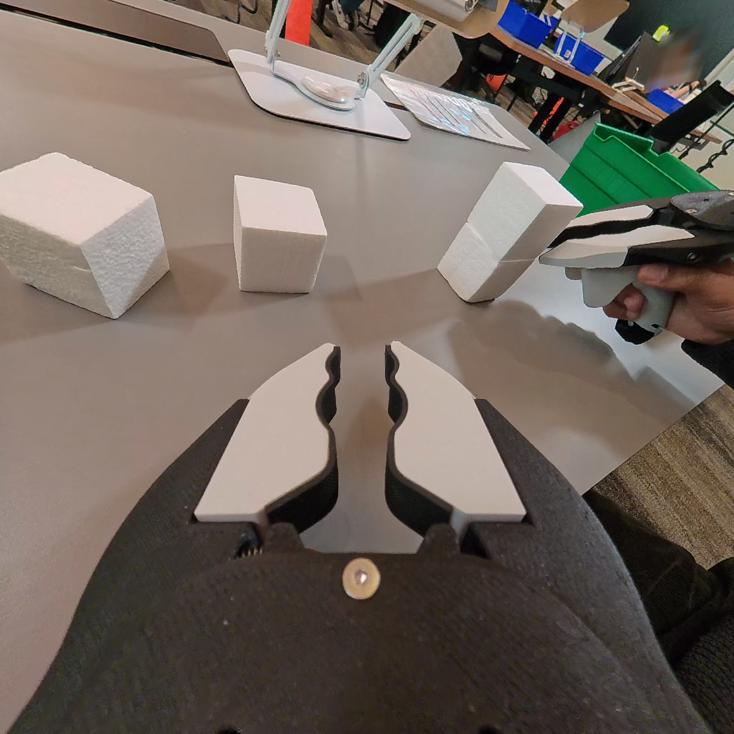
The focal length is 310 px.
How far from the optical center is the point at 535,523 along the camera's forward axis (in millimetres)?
62

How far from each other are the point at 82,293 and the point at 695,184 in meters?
0.804

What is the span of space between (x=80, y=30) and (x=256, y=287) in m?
0.397

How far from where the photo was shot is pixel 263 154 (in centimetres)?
30.6

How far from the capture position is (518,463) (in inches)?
2.91

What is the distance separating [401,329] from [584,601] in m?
0.198

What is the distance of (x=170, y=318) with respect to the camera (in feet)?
0.585

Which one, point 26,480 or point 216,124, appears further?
point 216,124

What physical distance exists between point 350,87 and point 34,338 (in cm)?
52.9

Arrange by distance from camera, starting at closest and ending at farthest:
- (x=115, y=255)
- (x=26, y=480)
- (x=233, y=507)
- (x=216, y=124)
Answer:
(x=233, y=507)
(x=26, y=480)
(x=115, y=255)
(x=216, y=124)

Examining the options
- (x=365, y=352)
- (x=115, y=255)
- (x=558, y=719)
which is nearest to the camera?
(x=558, y=719)

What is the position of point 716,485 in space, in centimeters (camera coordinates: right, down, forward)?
(156.3, 53.0, 138.1)

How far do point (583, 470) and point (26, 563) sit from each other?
0.966 feet

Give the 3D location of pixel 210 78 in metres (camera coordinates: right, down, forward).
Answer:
(-0.178, -0.329, 0.354)

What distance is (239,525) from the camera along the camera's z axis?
0.062 meters

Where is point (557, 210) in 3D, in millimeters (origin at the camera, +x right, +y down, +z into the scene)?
(131, -107, 213)

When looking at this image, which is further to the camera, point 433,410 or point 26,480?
point 26,480

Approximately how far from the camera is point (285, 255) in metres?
0.191

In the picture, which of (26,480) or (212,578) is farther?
(26,480)

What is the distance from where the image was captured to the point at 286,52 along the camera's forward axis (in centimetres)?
48.2

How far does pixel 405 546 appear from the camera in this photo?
154 mm

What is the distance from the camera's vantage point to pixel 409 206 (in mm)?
346

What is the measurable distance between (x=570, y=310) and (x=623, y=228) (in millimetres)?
96
